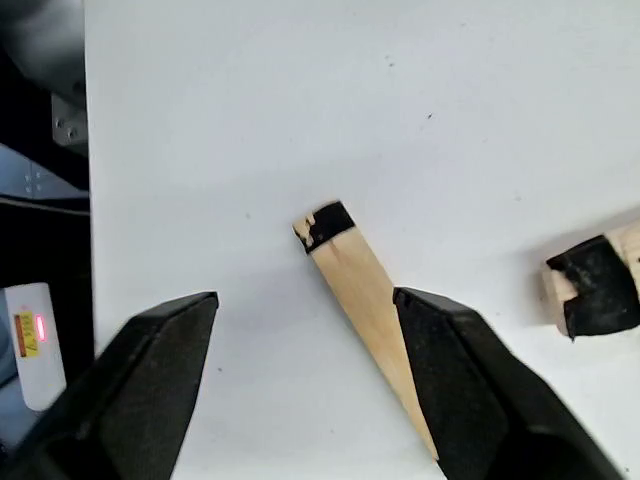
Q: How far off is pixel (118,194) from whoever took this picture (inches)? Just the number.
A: 6.9
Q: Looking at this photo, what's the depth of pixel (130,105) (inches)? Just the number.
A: 7.0
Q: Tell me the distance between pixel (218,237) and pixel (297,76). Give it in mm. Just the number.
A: 96
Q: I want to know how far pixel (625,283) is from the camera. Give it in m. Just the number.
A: 0.117
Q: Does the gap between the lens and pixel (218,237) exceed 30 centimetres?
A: No
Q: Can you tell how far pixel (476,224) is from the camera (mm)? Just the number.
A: 142
